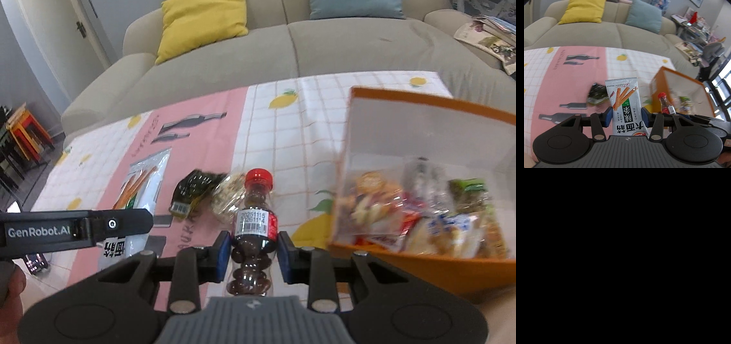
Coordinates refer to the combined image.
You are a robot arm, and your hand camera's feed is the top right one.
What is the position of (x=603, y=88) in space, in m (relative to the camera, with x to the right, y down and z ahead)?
(-0.082, 0.007, 0.323)

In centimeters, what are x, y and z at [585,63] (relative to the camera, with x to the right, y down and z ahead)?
(-19.7, -11.0, 40.9)

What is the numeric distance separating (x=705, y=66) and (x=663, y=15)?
3.268 ft

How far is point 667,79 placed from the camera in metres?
0.41

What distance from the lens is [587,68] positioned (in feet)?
1.28

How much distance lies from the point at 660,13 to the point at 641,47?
2.673ft

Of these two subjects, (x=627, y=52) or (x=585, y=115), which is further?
(x=627, y=52)

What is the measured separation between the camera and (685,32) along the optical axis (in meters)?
1.26

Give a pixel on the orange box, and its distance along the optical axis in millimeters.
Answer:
(705, 93), 389 millimeters

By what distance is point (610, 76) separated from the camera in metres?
0.40

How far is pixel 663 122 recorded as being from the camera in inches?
3.17

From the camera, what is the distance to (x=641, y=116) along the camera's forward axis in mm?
143

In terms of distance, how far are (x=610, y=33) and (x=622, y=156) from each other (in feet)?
2.62

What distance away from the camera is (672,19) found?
3.997ft

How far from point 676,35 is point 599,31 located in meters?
1.33

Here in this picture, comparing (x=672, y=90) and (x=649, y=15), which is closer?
(x=672, y=90)

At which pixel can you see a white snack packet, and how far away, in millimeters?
(626, 102), 151 millimeters

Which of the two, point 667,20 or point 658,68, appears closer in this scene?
point 658,68

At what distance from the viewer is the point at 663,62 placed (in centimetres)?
63.4
